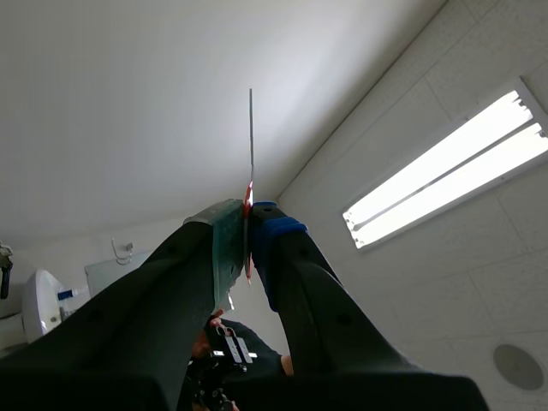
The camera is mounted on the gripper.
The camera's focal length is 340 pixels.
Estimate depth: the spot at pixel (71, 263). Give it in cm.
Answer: 223.5 centimetres
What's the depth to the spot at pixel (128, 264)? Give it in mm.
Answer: 2400 millimetres
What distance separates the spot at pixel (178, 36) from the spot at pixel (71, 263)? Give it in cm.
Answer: 180.7 centimetres
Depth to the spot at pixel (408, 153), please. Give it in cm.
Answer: 169.7 centimetres
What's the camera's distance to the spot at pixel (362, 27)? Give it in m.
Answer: 1.393 metres
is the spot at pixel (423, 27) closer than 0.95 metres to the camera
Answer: No
